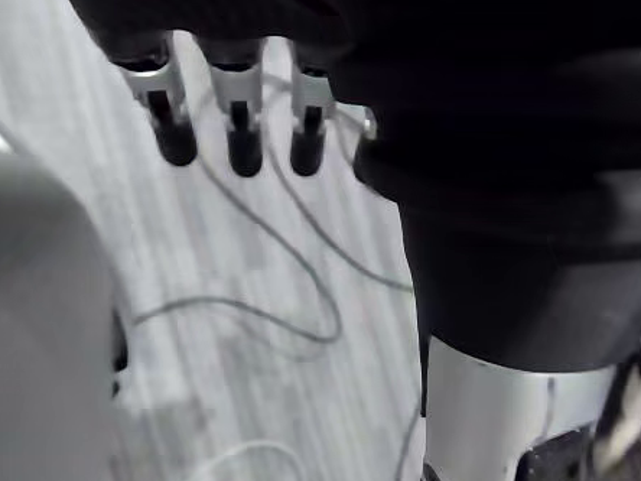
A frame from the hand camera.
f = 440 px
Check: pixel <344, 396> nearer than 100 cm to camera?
Yes.
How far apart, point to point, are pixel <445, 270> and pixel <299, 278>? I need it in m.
0.685 m.
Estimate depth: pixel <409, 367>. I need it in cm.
87.6 cm.
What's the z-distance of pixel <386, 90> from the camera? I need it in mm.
72 mm.
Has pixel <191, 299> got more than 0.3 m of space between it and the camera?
Yes.
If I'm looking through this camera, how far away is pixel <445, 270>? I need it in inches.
4.3 in.
